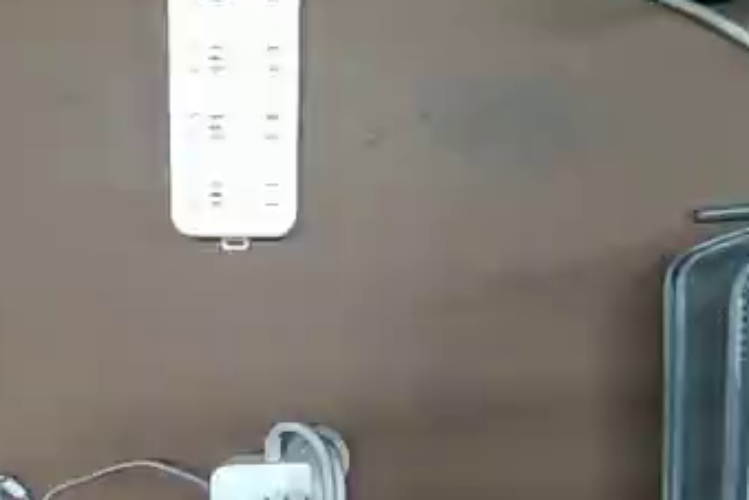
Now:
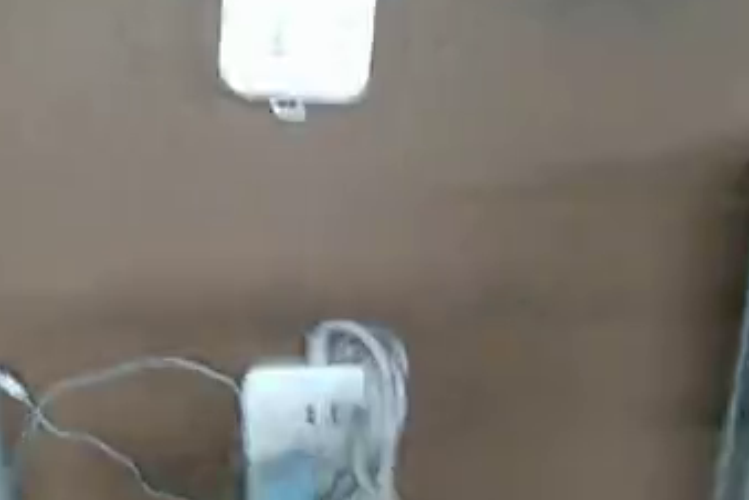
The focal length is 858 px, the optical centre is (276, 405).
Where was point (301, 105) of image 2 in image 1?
[247, 242]
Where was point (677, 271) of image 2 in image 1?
[606, 364]
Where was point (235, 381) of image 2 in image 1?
[205, 481]
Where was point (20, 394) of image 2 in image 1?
[24, 497]
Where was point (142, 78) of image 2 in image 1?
[113, 229]
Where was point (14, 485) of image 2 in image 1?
out of view
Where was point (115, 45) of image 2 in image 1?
[90, 204]
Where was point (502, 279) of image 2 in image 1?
[441, 380]
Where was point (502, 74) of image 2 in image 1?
[421, 203]
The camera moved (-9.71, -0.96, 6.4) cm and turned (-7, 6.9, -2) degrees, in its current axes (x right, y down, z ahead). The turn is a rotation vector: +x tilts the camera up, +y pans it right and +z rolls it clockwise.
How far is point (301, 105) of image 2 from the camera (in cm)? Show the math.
Match in image 1: (247, 242)
Lens distortion: small
Corrected for the turn = (247, 242) rotated by (7, -6.9, 2) degrees = (148, 125)
Disparity in x = 148 - 301 = -153 px
Pixels from centre = 148 - 276 = -128 px
Depth = (focal length * move right - pixels from centre * move ahead) / disparity = (858 * (-9.71) - (-128) * 6.4) / (-153) = (-8331.18 - (-819.2)) / (-153) = -7511.98 / (-153) = 49.1 cm
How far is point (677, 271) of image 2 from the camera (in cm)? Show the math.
Match in image 1: (606, 364)
Lens distortion: small
Corrected for the turn = (606, 364) rotated by (7, -6.9, 2) degrees = (498, 271)
Disparity in x = 498 - 677 = -179 px
Pixels from centre = 498 - 276 = 222 px
Depth = (focal length * move right - pixels from centre * move ahead) / disparity = (858 * (-9.71) - 222 * 6.4) / (-179) = (-8331.18 - 1420.8) / (-179) = -9751.98 / (-179) = 54.5 cm
